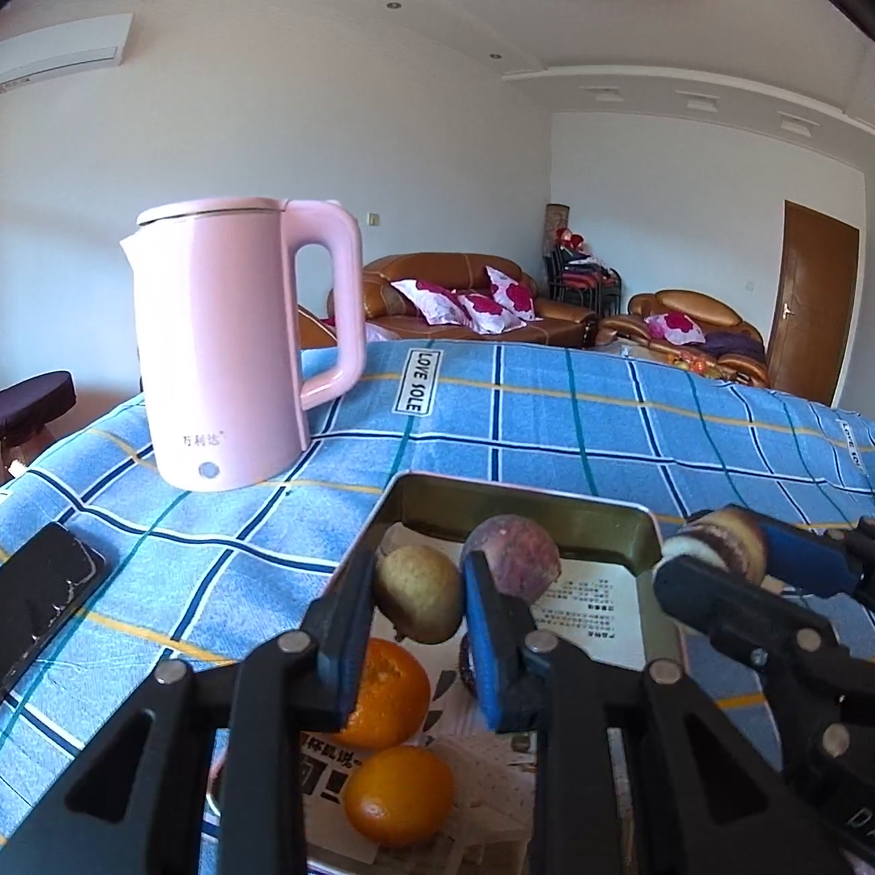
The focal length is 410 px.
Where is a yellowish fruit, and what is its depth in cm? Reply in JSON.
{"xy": [421, 593], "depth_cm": 10.4}
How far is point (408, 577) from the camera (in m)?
0.107
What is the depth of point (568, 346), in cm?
288.1
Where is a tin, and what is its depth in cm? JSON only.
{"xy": [565, 515], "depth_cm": 22.3}
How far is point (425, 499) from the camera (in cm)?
24.3
